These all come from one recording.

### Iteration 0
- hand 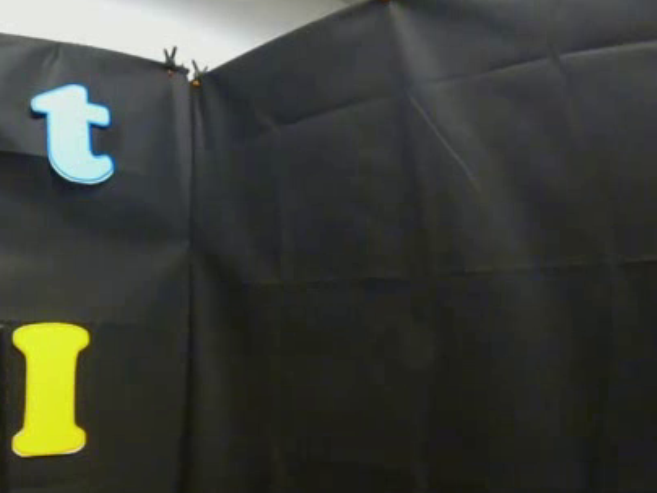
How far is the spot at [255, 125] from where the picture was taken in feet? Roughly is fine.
The depth is 4 ft.
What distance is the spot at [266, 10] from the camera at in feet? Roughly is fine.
Looks like 10 ft.

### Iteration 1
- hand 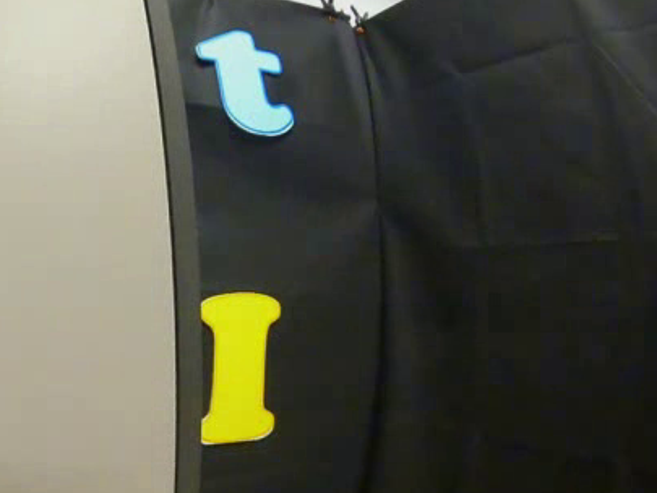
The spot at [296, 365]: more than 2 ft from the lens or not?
yes
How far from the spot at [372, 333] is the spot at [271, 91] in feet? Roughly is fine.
About 2 ft, straight-line.
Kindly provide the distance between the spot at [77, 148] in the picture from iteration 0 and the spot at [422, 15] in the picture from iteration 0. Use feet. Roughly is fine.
About 3 ft, straight-line.
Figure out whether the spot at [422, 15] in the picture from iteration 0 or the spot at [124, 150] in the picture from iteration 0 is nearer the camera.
Closer: the spot at [422, 15] in the picture from iteration 0
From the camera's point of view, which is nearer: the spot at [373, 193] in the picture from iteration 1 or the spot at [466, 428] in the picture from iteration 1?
That's the spot at [466, 428] in the picture from iteration 1.
